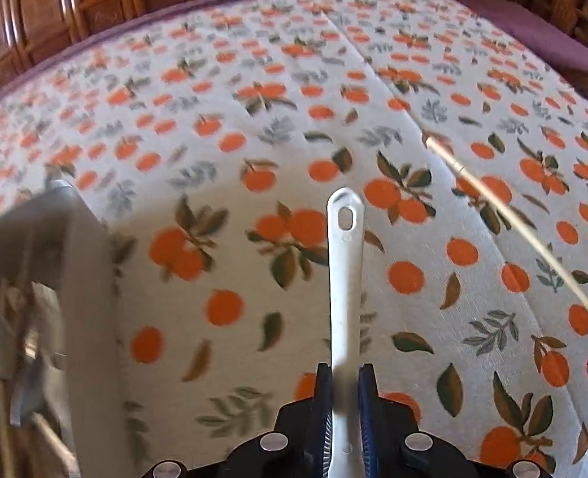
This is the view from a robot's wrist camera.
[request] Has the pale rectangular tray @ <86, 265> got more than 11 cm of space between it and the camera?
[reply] yes
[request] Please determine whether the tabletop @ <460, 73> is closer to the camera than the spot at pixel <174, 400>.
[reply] no
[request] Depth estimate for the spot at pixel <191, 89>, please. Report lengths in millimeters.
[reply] roughly 323 mm
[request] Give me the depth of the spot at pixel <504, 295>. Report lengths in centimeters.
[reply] roughly 17.3 cm
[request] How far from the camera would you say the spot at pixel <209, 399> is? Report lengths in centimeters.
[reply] roughly 15.5 cm
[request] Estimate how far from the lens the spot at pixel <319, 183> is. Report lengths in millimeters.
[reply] roughly 229 mm
